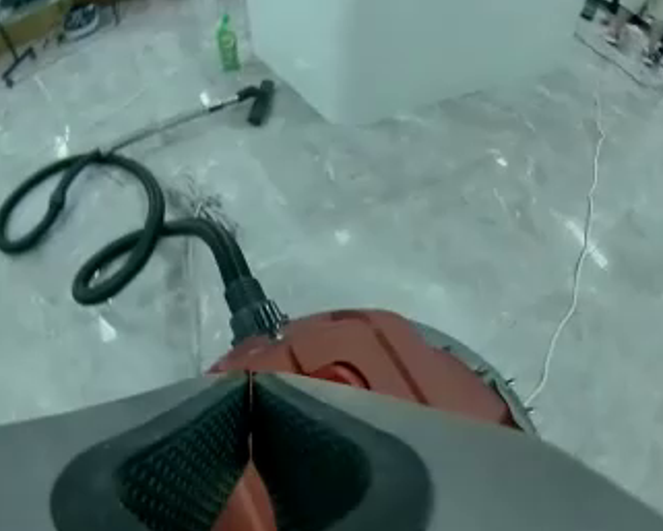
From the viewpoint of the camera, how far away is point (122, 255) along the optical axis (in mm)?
665

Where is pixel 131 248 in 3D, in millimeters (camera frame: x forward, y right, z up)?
(675, -496, 30)

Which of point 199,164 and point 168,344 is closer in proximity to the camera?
point 168,344

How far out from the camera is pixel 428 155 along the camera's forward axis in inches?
36.39

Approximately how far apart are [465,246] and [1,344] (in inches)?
46.89

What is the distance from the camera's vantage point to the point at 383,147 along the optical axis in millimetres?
928

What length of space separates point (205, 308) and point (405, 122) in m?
0.853

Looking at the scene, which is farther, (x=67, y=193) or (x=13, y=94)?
(x=13, y=94)

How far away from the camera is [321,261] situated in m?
0.719

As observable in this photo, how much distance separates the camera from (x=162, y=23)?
152.9 centimetres

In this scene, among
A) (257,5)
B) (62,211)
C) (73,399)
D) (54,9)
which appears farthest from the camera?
(54,9)

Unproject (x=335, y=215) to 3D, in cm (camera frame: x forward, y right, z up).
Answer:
(78.5, 1.2, 12.3)

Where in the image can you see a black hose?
[226, 271]

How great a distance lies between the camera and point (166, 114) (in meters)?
0.978

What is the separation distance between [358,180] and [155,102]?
90.5cm

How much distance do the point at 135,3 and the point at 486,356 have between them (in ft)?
11.575

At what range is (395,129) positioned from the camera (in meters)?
0.979

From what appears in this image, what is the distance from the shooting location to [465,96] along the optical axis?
44.07 inches
